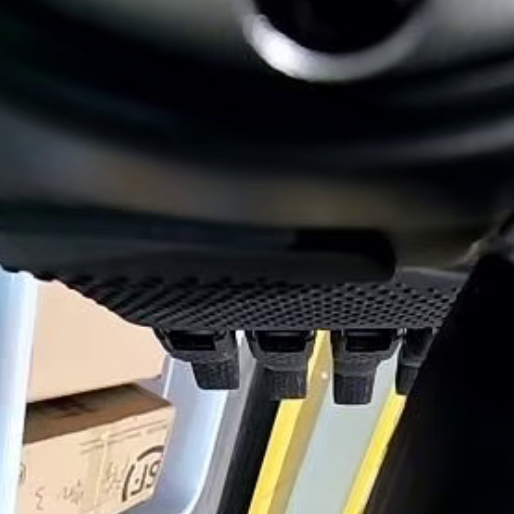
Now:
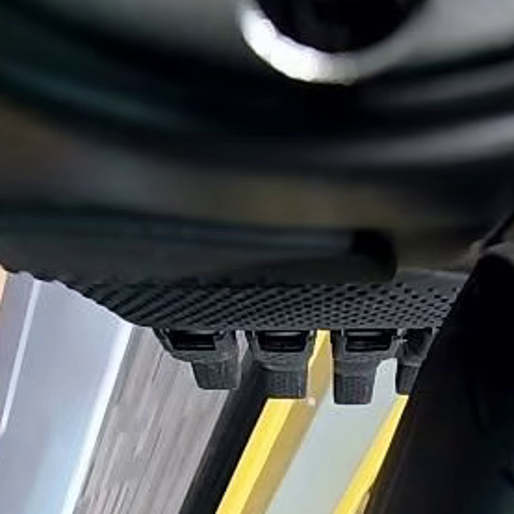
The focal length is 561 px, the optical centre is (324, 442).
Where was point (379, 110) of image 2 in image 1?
on the gripper
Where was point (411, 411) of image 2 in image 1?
on the gripper
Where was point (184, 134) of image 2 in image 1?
on the gripper
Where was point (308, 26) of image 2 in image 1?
on the gripper
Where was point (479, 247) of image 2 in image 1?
on the gripper
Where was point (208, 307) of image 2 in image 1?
on the gripper
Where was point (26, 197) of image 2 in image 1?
on the gripper
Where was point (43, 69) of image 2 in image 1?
on the gripper
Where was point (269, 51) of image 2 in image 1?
on the gripper
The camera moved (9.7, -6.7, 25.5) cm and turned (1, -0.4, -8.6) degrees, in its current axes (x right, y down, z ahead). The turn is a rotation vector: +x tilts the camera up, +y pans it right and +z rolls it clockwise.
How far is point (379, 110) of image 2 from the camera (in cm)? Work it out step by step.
In image 1: it moves with the camera, so can't triangulate
Depth by eye ≈ 4.4 cm
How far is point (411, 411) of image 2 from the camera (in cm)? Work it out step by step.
In image 1: it moves with the camera, so can't triangulate
Depth by eye ≈ 6.2 cm
